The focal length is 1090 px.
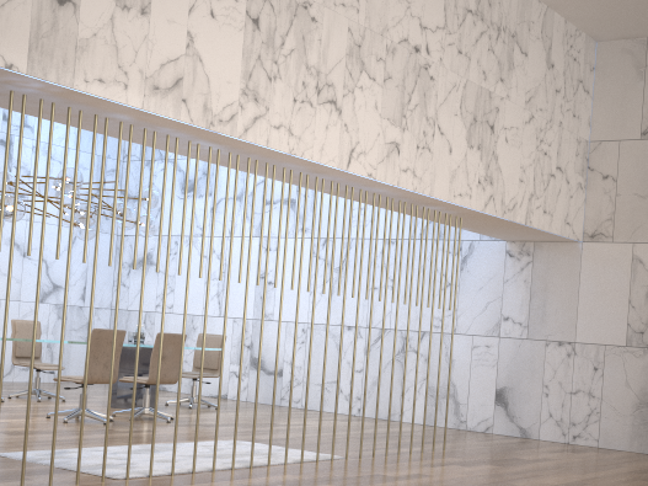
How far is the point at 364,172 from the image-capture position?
9.48m

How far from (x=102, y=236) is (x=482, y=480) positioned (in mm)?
10292

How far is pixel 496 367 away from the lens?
14.2 meters

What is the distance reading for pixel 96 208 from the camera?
1216 cm

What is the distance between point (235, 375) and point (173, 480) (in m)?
8.91

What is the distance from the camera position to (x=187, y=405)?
1467cm

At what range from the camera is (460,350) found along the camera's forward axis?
14524 millimetres

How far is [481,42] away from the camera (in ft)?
37.1

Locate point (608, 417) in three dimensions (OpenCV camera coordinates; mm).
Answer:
(3420, 2116, 13361)

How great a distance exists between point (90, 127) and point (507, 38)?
546 cm

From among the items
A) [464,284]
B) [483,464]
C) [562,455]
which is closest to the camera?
[483,464]

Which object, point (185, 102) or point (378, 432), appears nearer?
point (185, 102)

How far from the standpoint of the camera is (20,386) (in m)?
15.5

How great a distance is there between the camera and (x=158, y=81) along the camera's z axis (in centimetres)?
728

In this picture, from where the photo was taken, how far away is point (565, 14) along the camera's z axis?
1295 centimetres

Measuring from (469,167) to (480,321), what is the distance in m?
3.77

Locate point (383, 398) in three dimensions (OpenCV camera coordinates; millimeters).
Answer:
(812, 2144, 15077)

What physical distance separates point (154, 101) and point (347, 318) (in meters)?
8.65

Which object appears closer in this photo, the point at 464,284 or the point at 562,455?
the point at 562,455

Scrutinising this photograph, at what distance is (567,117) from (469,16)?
2.74 meters

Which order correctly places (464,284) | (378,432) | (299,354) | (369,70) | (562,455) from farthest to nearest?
(299,354) > (464,284) > (378,432) > (562,455) > (369,70)

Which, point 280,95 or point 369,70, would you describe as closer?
point 280,95

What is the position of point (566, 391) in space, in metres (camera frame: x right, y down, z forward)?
(2.99, 1.85, 13.68)
